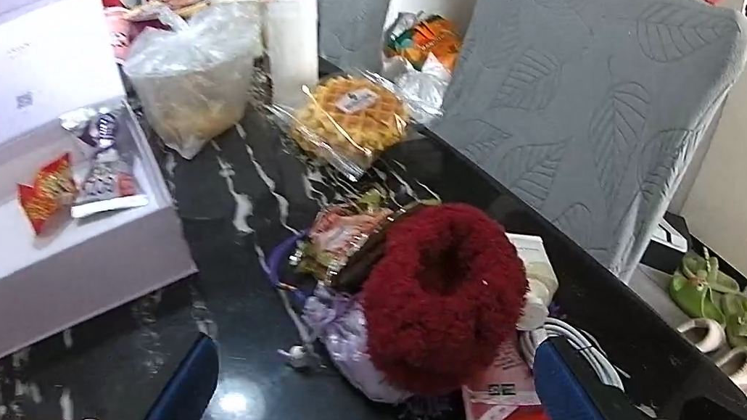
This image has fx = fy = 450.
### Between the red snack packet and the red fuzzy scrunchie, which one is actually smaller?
The red snack packet

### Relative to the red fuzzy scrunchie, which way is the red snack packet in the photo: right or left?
Left

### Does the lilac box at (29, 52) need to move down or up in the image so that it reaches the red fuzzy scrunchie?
Down

